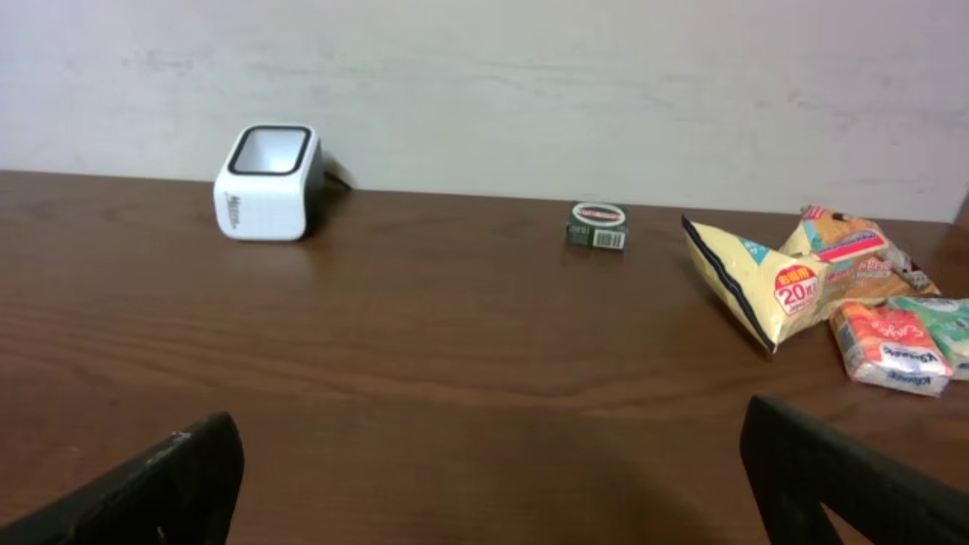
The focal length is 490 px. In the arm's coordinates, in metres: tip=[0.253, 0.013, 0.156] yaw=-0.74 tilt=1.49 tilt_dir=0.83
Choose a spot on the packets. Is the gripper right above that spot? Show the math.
Packets: at (894, 345)
Spot straight below the gripper: below the image
Offset right in the image ≈ 0.312 m
Offset up in the image ≈ 0.225 m
Image right, in the arm's axes = (cos(yaw), sin(yaw)) = (cos(-0.74), sin(-0.74)) = (0.738, -0.674)
Image up, in the arm's axes = (-sin(yaw), cos(yaw)) = (0.674, 0.738)
Move = offset right · image right + offset up · image up = 0.312 · (0.738, -0.674) + 0.225 · (0.674, 0.738) = (0.382, -0.044) m
New position = tip + move = (0.253, 0.013) + (0.382, -0.044) = (0.635, -0.031) m
Distance to move = √(0.382² + (-0.044)²) = 0.385 m
Lined up (within 0.02 m)? 0.385 ≥ 0.02, so no
